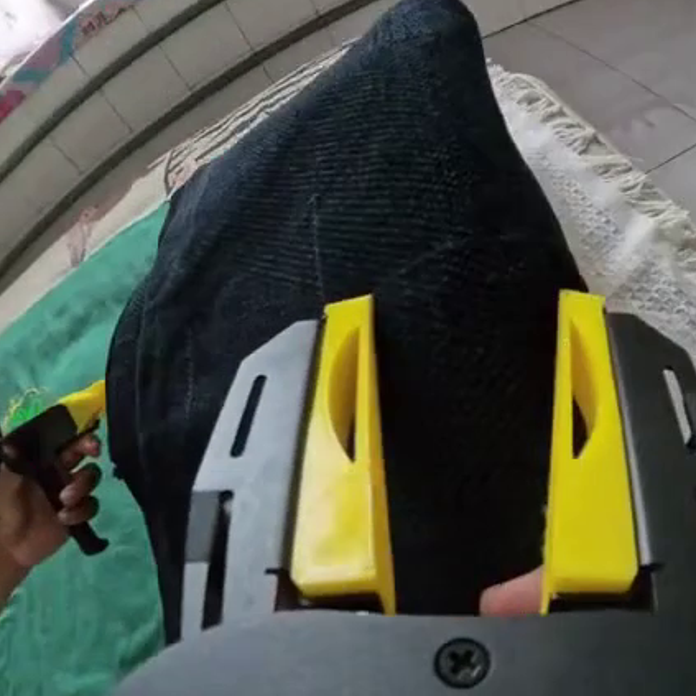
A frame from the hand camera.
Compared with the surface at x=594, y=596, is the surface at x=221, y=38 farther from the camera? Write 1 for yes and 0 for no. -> 1
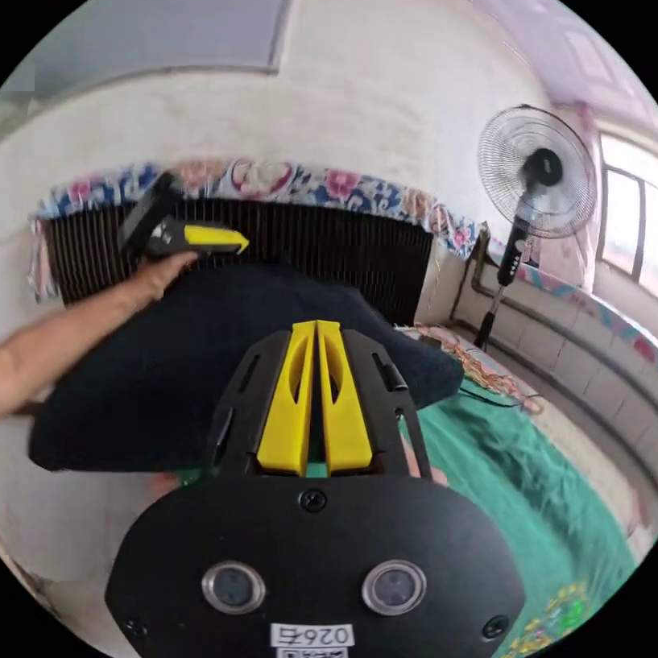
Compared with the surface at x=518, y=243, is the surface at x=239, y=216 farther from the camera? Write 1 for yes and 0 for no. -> 0
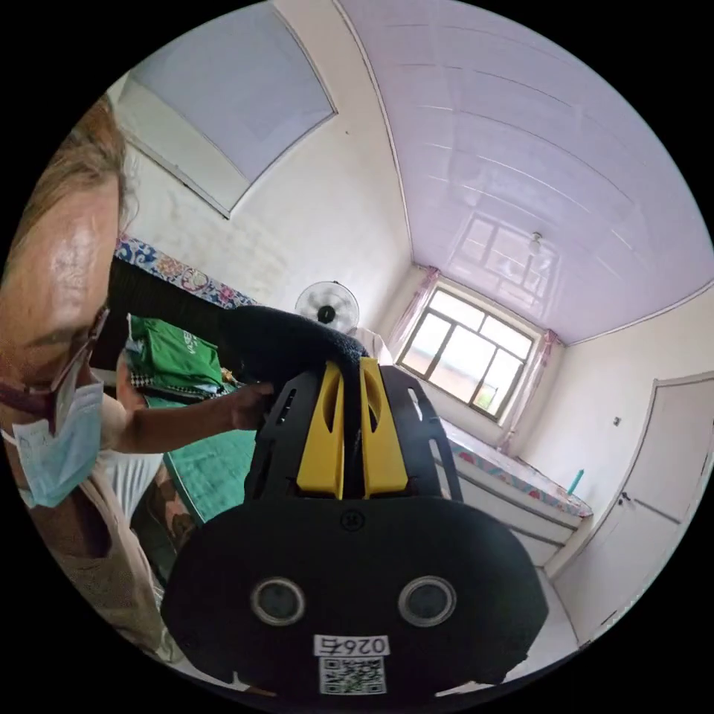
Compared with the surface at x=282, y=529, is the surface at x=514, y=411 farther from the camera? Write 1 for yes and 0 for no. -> 1
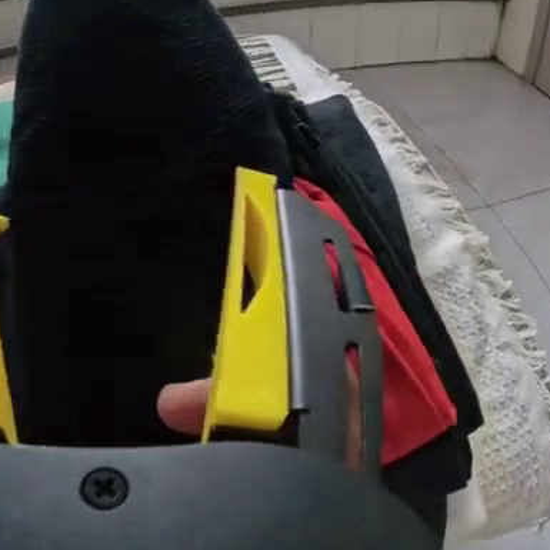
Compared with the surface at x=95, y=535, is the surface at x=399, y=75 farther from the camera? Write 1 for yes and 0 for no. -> 1
